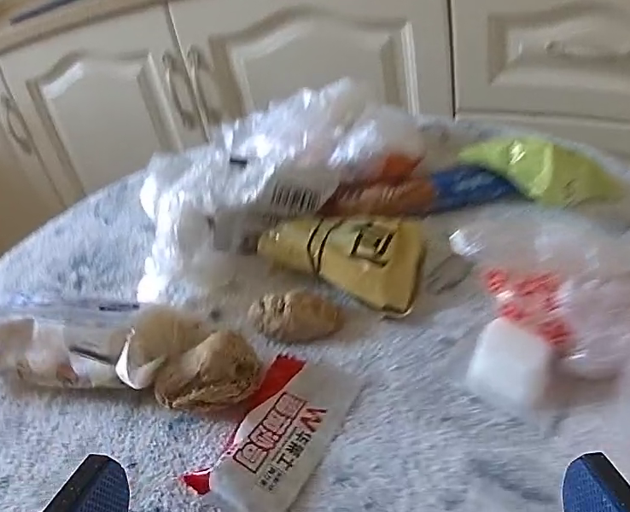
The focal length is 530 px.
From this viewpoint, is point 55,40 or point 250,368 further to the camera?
point 55,40

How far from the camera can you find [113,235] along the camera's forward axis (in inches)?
12.33

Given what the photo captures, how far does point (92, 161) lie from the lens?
0.926 m

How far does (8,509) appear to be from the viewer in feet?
0.580

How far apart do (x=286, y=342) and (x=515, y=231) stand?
0.105m

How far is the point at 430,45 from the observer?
0.652m

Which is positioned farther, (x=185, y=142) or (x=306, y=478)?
(x=185, y=142)

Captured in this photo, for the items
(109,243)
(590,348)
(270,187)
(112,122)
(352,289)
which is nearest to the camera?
(590,348)

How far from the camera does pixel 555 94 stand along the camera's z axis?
25.52 inches

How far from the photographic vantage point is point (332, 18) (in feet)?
2.160

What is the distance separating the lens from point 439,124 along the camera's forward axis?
344 millimetres

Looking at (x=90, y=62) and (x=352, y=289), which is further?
(x=90, y=62)

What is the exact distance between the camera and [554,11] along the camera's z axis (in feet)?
1.877

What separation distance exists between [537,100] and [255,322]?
1.972ft

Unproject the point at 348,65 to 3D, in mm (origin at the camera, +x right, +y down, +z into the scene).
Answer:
(44, -267, 702)

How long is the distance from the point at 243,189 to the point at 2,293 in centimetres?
18.5

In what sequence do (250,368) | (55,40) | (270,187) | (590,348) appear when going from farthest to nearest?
(55,40) → (270,187) → (250,368) → (590,348)

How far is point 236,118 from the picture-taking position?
80.1cm

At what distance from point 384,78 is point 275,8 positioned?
0.180 metres

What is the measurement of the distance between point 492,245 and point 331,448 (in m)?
0.091

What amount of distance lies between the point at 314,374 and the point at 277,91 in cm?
62.4

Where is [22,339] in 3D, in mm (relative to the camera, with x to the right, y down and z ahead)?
(-136, 35, 216)

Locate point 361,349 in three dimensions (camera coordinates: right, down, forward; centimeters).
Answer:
(1.9, 3.8, 21.3)
